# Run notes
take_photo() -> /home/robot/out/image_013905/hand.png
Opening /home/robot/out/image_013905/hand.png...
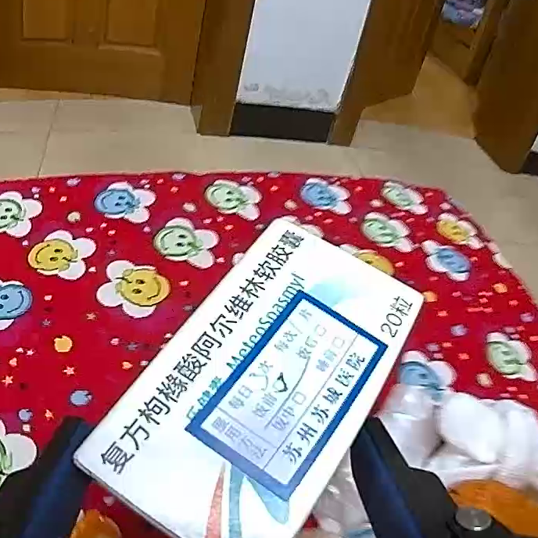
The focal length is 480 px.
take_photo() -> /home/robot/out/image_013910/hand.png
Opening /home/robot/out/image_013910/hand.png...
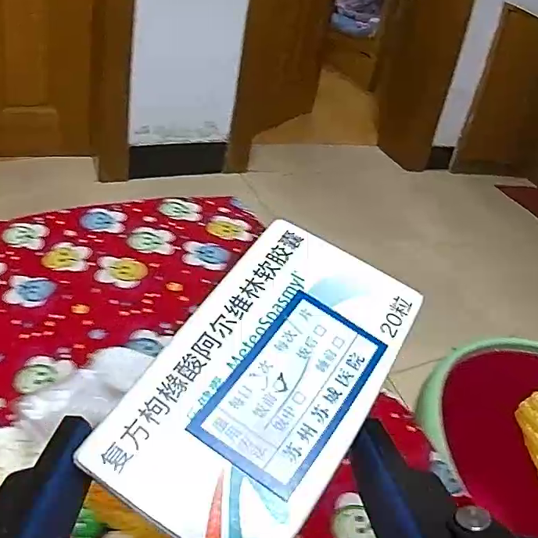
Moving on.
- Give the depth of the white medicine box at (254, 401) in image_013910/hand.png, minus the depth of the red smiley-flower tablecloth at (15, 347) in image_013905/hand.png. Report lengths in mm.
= -107
